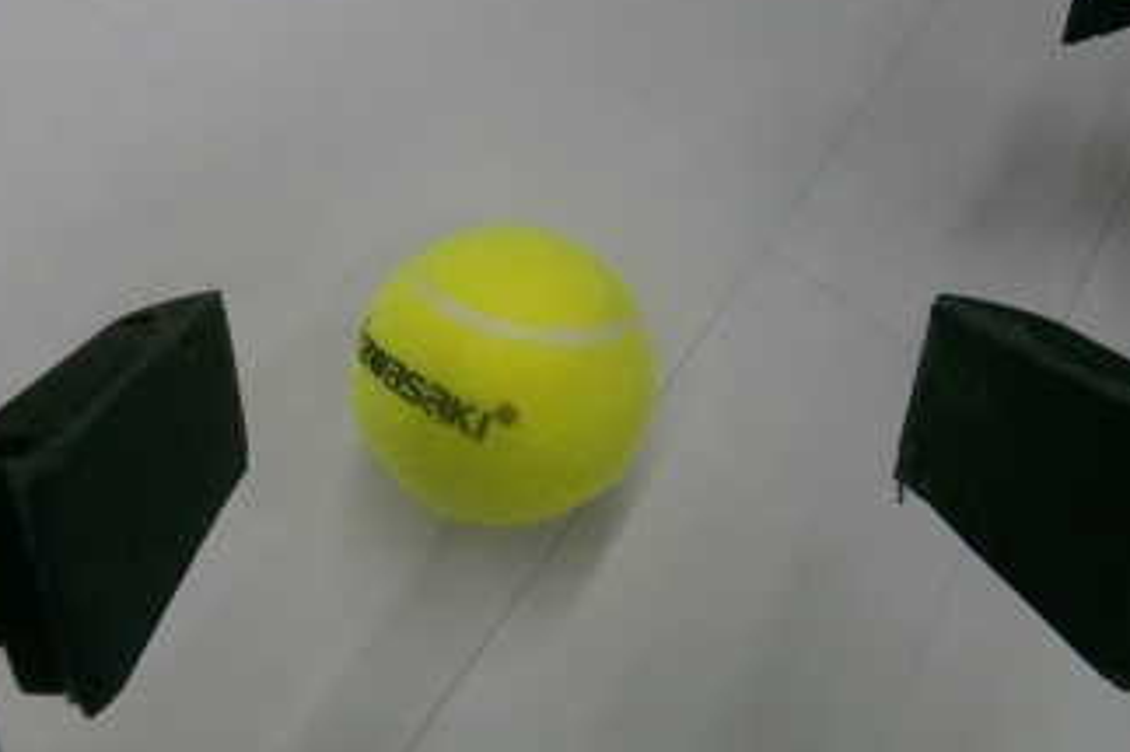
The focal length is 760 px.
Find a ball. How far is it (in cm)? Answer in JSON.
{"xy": [505, 376], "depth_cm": 14.2}
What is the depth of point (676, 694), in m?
0.184
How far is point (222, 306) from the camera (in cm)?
9.0
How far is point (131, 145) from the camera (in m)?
0.223
